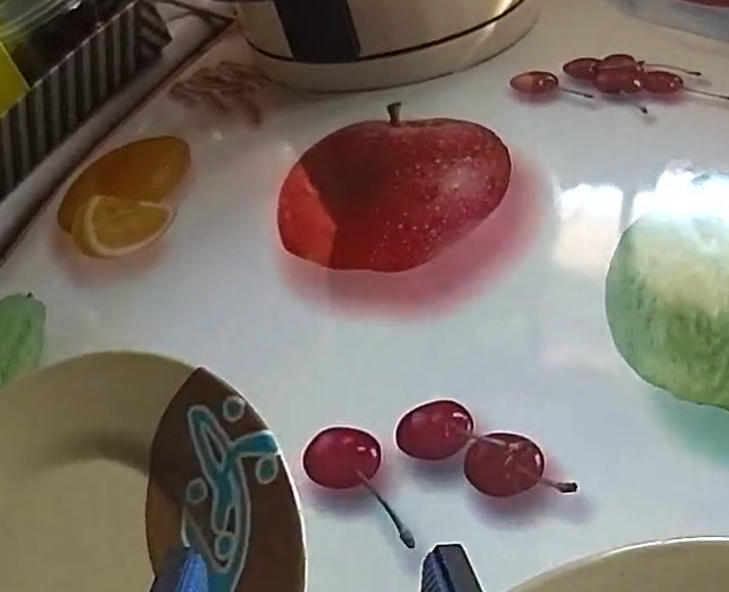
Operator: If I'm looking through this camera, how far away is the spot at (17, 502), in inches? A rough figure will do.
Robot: 7
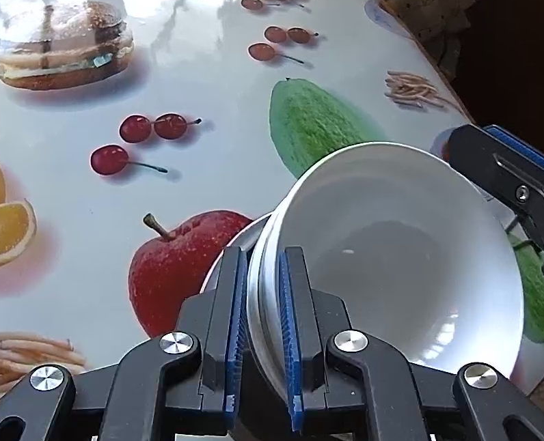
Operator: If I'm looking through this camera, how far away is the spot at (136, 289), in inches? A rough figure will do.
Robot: 8
